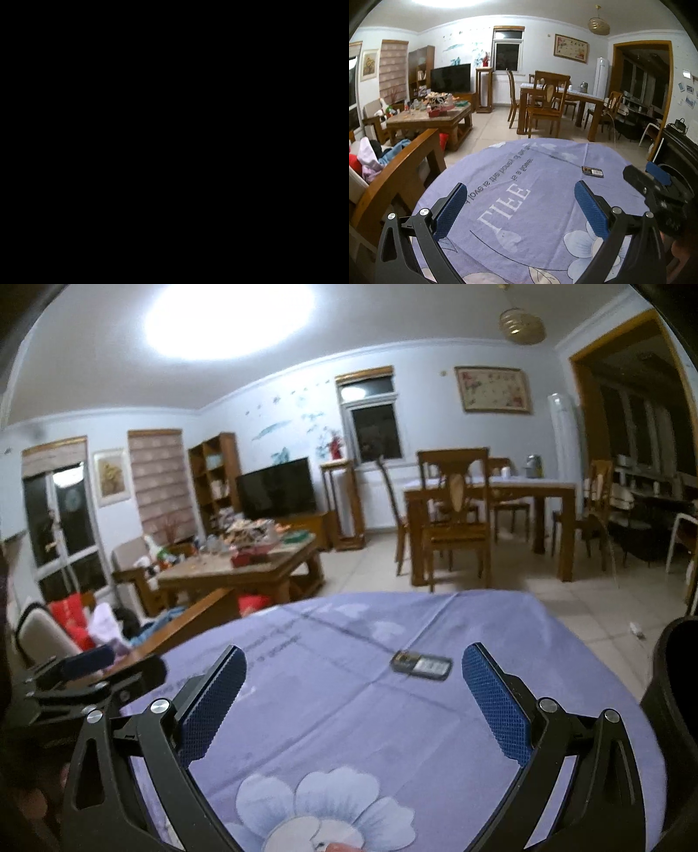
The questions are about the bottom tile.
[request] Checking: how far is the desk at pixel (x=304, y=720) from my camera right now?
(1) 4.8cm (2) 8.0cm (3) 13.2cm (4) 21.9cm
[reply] 4
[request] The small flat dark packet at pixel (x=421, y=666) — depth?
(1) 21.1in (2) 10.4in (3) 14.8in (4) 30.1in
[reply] 2
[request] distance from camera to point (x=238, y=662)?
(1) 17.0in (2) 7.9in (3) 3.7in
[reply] 3
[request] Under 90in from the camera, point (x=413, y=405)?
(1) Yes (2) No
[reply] 2
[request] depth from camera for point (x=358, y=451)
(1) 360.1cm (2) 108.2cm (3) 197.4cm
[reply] 1
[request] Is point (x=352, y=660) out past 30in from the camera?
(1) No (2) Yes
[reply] 1
